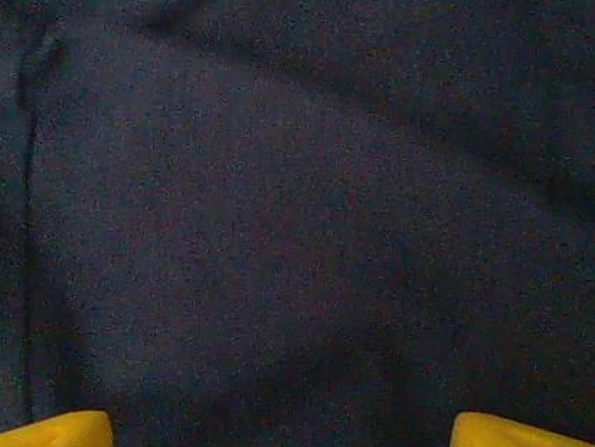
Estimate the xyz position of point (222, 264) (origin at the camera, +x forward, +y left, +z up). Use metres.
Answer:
(0.113, 0.015, -0.008)

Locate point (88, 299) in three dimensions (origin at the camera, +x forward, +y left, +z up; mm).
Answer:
(128, 48, -17)

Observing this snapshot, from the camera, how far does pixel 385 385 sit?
0.11 m

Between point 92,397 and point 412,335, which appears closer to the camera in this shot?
point 412,335

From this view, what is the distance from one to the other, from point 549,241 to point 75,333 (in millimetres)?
103

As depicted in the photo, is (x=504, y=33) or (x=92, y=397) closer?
(x=504, y=33)

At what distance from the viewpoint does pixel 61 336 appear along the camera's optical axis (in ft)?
0.43

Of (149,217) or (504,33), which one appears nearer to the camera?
(504,33)

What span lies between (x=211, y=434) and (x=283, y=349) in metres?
0.03

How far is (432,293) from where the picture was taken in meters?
0.10

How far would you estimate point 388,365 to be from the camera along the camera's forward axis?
0.347ft

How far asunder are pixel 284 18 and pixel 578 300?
0.230ft

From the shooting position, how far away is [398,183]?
9.9 centimetres

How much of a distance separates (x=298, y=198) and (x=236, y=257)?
1.8cm

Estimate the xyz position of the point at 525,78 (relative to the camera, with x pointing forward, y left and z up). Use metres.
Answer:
(0.090, -0.036, 0.023)

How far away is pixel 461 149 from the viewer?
0.10m

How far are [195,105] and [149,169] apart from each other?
0.055ft

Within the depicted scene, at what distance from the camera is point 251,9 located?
0.333ft

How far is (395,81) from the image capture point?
3.83 inches

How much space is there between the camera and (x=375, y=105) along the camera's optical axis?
9.9 cm
